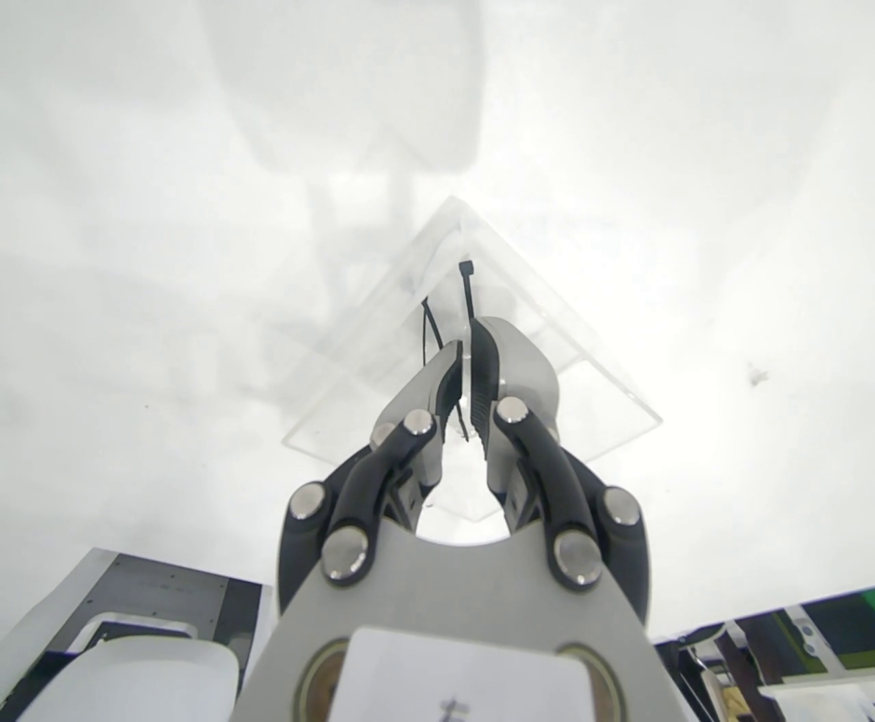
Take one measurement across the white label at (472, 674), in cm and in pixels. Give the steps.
Physical span ≈ 3.8 cm
Edge pixels: (341, 674), (588, 674)
Span in pixels = 588 - 341 = 247 px
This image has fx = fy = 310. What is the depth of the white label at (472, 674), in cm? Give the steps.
Depth = focal length × physical span / span in pixels = 310 × 3.8 / 247 = 4.8 cm
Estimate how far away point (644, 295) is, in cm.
12.4
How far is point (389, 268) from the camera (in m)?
0.112
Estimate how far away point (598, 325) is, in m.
0.132
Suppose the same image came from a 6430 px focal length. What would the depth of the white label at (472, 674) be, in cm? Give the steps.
Depth = focal length × physical span / span in pixels = 6430 × 3.8 / 247 = 98.9 cm
